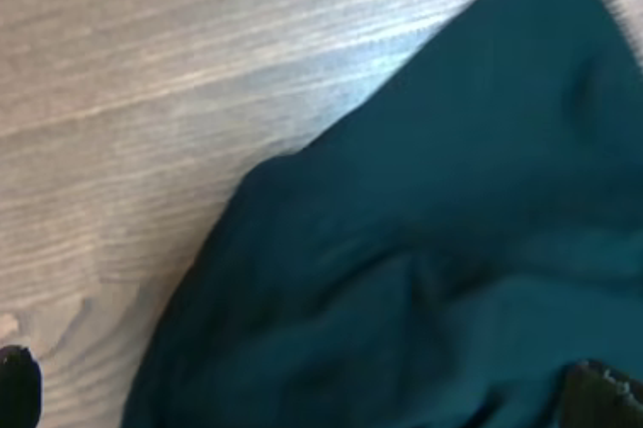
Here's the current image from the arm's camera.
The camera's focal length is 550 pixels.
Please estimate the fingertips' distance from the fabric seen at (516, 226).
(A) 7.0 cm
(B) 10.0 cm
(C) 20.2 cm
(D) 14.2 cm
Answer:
C
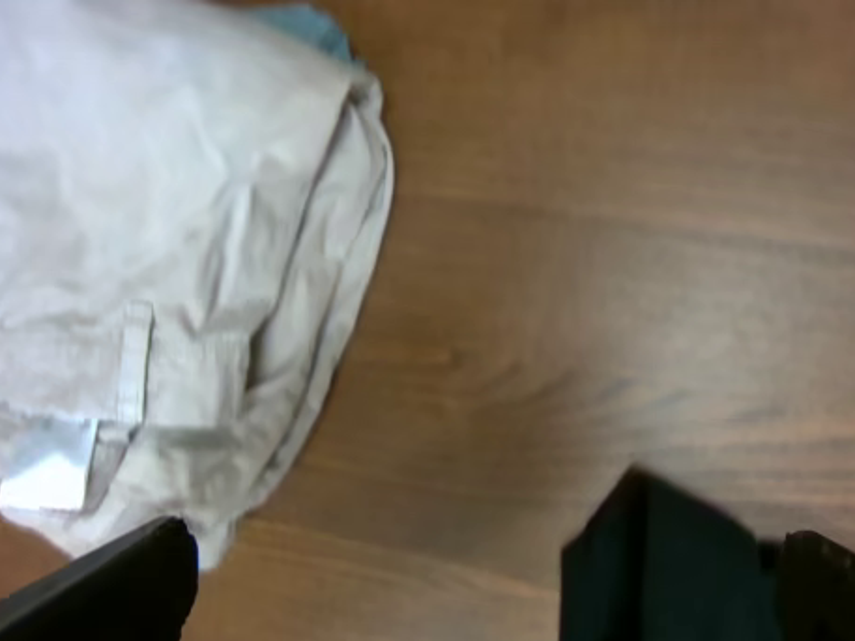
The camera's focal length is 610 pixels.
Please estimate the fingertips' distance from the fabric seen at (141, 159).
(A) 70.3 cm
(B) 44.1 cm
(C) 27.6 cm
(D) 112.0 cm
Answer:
C
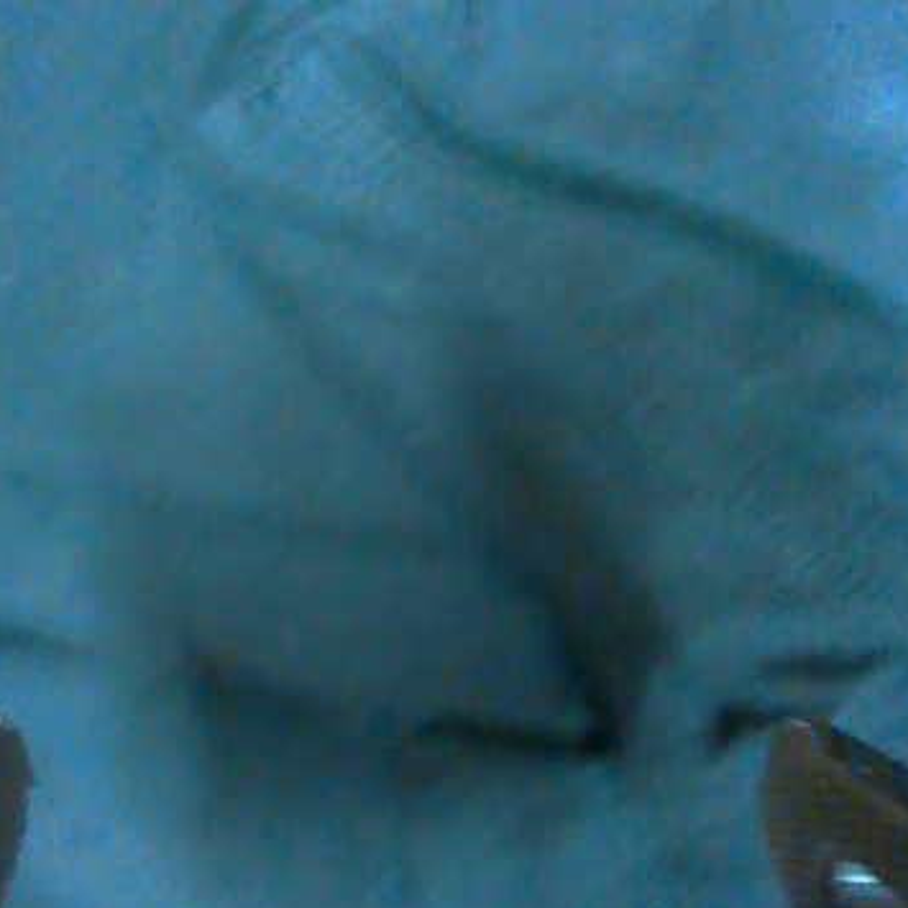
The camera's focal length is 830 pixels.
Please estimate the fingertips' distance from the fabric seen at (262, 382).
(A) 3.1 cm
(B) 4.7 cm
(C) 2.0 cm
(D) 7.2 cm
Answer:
D
